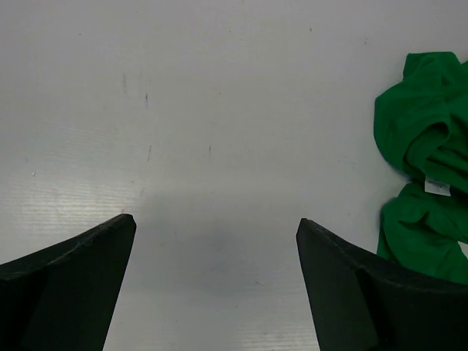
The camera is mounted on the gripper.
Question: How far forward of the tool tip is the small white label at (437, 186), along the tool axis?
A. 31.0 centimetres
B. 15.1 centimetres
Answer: B

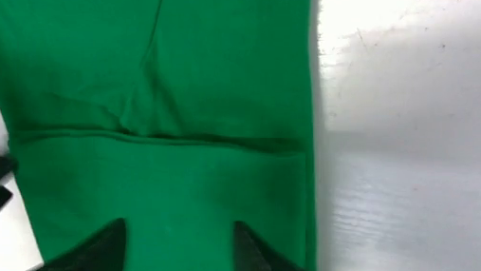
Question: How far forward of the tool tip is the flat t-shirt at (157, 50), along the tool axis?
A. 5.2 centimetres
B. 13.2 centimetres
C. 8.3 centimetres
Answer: C

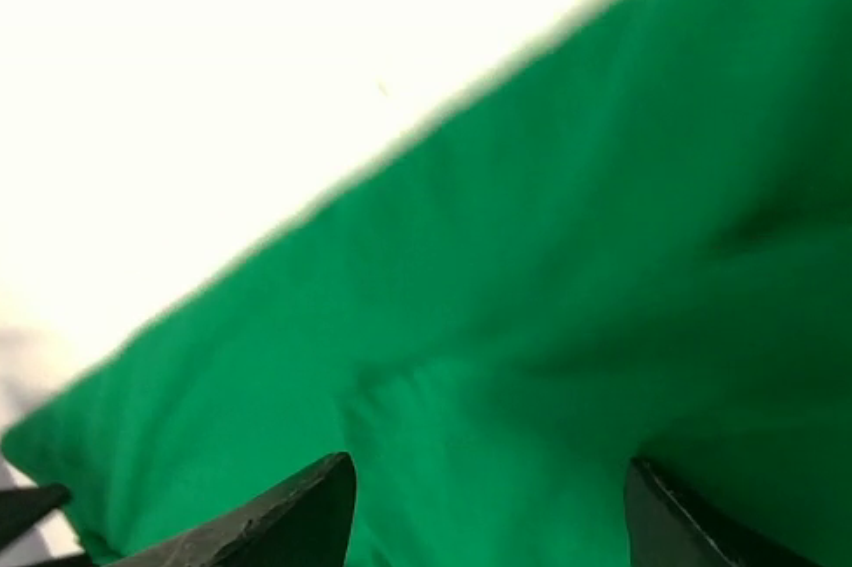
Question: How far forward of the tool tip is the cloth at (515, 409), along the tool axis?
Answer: 2.1 centimetres.

